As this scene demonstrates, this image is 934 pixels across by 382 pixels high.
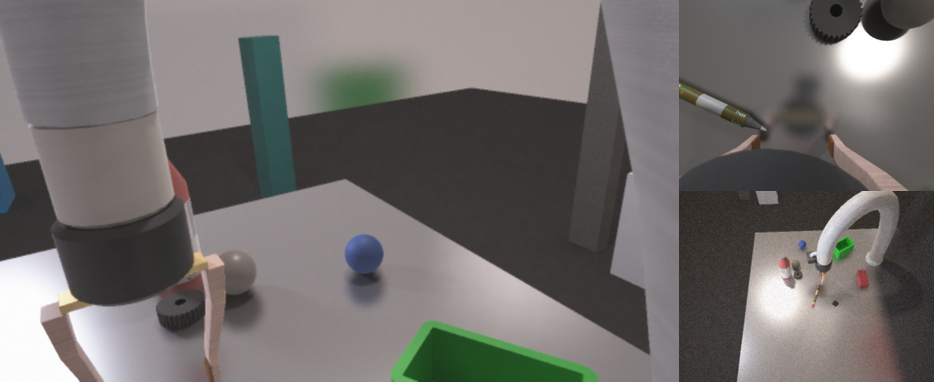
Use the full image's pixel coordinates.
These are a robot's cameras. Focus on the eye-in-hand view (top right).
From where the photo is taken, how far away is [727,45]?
6.29 inches

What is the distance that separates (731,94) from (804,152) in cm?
9.2

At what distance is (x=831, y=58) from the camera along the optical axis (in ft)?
0.524

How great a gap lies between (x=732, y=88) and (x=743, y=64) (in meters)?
0.027

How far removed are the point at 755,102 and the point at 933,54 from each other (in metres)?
0.176

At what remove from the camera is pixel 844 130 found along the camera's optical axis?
0.538 feet

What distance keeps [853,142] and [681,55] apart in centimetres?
18.8

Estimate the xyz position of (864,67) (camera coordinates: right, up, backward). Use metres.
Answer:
(0.056, 0.027, -0.160)

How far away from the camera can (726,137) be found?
16.5 centimetres

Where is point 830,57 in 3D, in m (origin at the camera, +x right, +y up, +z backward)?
(0.023, 0.036, -0.160)

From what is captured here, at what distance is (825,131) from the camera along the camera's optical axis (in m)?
0.164

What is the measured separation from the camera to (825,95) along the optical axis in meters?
0.162

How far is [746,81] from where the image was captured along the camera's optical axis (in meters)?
0.162

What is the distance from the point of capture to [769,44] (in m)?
0.159

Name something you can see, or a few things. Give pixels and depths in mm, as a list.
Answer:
- marker (714, 106): 150 mm
- gear (832, 23): 143 mm
